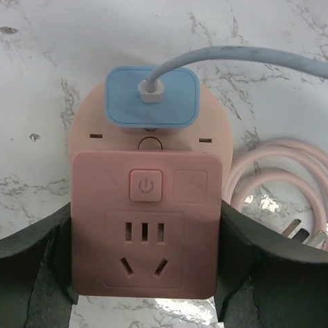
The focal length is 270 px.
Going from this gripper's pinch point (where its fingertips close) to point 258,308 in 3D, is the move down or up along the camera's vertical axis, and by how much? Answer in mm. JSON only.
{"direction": "down", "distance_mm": 21}

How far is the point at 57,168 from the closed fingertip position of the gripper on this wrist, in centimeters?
7.7

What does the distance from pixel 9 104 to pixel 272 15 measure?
0.707 feet

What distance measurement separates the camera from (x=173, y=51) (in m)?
0.205

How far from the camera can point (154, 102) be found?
0.386ft

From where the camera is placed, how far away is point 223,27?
0.697 feet

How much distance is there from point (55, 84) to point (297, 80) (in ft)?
0.618

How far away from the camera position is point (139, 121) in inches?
4.69

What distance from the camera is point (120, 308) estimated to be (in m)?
0.186

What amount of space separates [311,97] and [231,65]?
0.071 m

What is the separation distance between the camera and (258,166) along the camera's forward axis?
0.685 feet

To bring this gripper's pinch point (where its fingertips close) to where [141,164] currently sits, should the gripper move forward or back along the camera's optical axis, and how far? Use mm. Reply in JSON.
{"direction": "back", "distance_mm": 47}

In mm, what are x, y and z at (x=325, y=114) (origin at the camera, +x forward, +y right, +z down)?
(221, 130, -40)

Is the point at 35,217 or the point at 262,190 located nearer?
the point at 35,217

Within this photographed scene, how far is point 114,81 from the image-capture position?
0.118 m

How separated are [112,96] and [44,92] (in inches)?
3.79

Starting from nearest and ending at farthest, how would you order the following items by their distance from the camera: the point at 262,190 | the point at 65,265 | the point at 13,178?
1. the point at 65,265
2. the point at 13,178
3. the point at 262,190

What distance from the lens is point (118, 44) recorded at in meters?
0.198

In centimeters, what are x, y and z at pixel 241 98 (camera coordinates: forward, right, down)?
(21.0, 5.9, -5.1)

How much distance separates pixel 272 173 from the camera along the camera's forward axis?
0.687 feet

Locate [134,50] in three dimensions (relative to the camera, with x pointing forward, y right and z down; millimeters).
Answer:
(200, -22, -85)

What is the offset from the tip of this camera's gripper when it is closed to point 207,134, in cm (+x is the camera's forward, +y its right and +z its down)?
(1.3, 3.6, -3.7)

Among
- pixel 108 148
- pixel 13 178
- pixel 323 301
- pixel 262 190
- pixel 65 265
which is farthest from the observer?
pixel 262 190

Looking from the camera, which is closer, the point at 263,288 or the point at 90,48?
the point at 263,288

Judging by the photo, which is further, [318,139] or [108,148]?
[318,139]

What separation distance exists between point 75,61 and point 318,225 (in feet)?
0.735

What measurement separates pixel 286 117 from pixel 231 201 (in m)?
0.080
